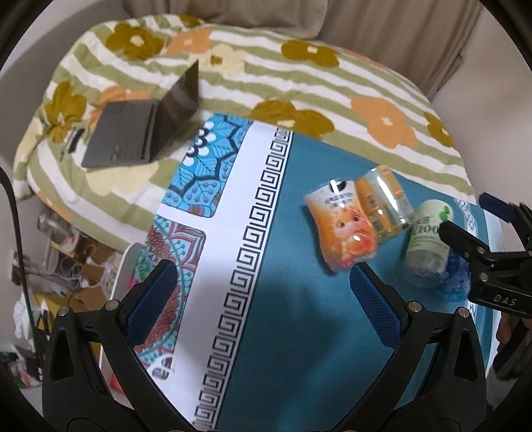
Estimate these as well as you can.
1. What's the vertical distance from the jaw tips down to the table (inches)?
3
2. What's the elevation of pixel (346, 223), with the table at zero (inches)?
2
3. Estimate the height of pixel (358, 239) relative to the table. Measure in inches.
2
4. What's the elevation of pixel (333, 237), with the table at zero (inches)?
2
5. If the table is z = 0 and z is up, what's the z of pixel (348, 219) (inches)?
2
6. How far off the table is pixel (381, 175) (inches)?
2
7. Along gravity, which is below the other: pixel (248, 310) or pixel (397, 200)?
pixel (248, 310)
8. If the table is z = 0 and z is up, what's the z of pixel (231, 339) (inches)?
0
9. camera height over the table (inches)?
8
